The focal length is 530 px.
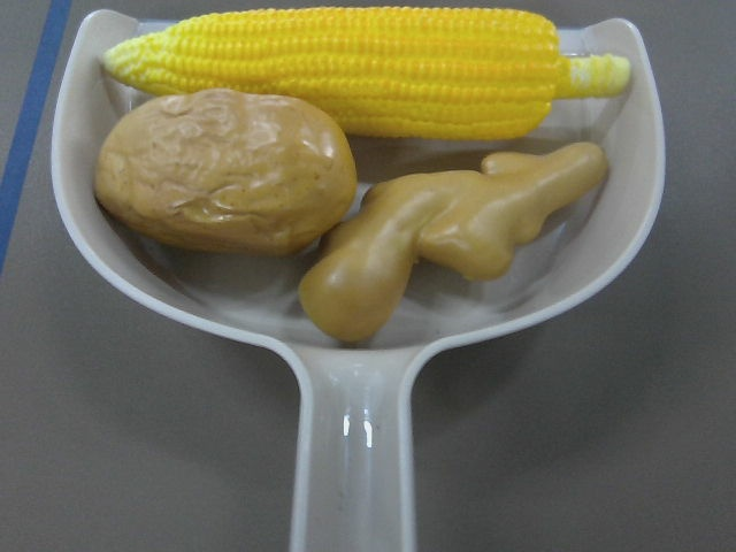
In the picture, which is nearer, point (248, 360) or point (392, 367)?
point (392, 367)

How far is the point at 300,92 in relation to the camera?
20.0 cm

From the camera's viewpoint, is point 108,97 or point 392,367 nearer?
point 392,367

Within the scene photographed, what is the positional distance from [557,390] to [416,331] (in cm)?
6.1

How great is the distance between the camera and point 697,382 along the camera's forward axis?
215 millimetres

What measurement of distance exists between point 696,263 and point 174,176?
21.3cm

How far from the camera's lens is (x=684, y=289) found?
0.226 m

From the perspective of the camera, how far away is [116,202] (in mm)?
184

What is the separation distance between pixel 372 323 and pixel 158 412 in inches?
3.61

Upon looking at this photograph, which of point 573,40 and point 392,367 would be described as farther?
point 573,40

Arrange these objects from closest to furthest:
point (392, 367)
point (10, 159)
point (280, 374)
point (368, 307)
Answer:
1. point (392, 367)
2. point (368, 307)
3. point (280, 374)
4. point (10, 159)

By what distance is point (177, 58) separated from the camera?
200 millimetres

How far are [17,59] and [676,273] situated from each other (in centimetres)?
31.5

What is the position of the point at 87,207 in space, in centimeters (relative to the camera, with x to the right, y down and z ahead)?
(-9.8, -2.5, 18.7)

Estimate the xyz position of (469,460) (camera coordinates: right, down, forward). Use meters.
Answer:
(0.039, 0.070, 0.206)

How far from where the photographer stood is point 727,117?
9.78 inches

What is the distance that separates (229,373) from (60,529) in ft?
0.271

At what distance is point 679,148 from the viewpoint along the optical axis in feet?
0.800

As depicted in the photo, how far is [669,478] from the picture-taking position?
206mm

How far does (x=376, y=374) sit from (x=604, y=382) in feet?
0.338

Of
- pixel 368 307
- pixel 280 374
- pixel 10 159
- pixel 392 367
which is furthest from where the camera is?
pixel 10 159

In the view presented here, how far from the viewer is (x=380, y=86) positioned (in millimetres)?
198

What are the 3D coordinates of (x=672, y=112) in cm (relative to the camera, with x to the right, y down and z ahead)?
(14.2, -7.8, 24.9)
